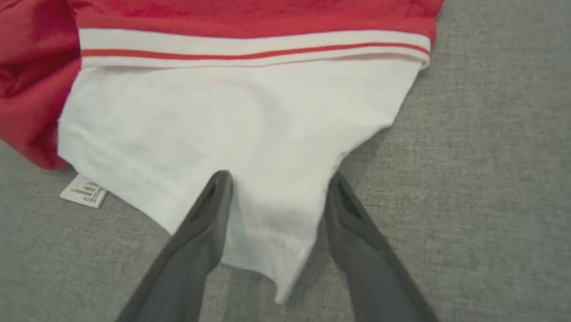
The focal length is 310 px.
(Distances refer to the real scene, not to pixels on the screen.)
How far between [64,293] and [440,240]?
0.494ft

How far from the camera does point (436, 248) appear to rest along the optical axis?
0.103 meters

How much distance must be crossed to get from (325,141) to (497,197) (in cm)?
6.0

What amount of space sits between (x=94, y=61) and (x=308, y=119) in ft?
0.337

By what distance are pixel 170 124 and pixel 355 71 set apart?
8.6cm

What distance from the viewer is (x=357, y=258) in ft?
0.249

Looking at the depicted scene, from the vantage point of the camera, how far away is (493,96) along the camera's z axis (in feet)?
0.419

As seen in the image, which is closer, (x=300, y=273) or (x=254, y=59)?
(x=300, y=273)

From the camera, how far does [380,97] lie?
132 mm

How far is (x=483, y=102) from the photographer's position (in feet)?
0.417

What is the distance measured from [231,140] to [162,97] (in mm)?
42

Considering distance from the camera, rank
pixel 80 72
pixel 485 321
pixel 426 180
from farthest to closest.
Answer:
pixel 80 72 > pixel 426 180 > pixel 485 321

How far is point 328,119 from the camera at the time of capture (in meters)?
0.128

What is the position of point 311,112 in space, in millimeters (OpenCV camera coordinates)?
(11, -21, 132)

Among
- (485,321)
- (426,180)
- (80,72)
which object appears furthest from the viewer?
(80,72)

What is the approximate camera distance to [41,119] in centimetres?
13.3

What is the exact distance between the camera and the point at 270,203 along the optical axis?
0.328 feet

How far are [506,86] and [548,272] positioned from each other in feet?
0.241

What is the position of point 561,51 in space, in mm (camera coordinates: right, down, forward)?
(118, -47, 133)

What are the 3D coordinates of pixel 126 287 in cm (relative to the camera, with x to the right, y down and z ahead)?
(-6.4, 5.1, 12.0)

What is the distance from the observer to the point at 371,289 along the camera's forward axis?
0.069 meters

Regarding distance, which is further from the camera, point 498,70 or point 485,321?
point 498,70

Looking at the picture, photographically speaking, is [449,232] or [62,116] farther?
[62,116]
